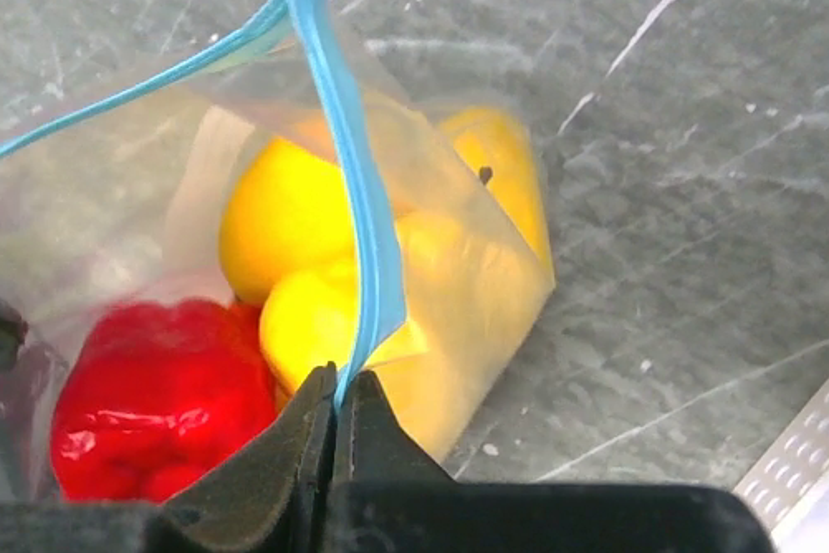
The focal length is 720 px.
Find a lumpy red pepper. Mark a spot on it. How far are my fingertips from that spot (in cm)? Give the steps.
Where the fingertips would meet: at (345, 382), depth ≈ 14.9 cm
Lumpy red pepper: at (162, 406), depth ≈ 19.3 cm
Ahead = object depth - fingertip depth = 19.3 - 14.9 = 4.4 cm
Right of the fingertips ≈ -5.1 cm
Down from the fingertips ≈ 1.2 cm
Total distance = sqrt(ahead^2 + right^2 + down^2) = sqrt(4.4^2 + (-5.1)^2 + 1.2^2) = 6.8 cm
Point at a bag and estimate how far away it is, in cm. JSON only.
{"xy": [105, 212], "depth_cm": 43.5}
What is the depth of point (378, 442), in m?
0.10
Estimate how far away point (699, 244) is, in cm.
37.7
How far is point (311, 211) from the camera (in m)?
0.24
